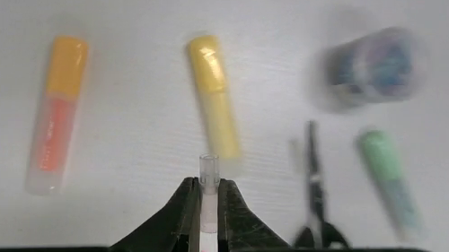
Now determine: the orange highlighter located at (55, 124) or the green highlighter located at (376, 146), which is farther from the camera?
Of the orange highlighter located at (55, 124) and the green highlighter located at (376, 146), the camera is farther from the green highlighter.
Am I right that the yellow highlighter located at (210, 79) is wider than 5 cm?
no
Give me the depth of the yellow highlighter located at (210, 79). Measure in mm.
The yellow highlighter located at (210, 79) appears at a camera distance of 278 mm.
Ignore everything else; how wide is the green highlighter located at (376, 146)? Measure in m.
The breadth of the green highlighter located at (376, 146) is about 0.025 m.
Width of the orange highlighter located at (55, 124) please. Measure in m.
Side to side, the width of the orange highlighter located at (55, 124) is about 0.025 m.
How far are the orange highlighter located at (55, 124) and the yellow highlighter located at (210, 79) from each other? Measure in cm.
distance from the orange highlighter located at (55, 124) to the yellow highlighter located at (210, 79) is roughly 12.1 cm
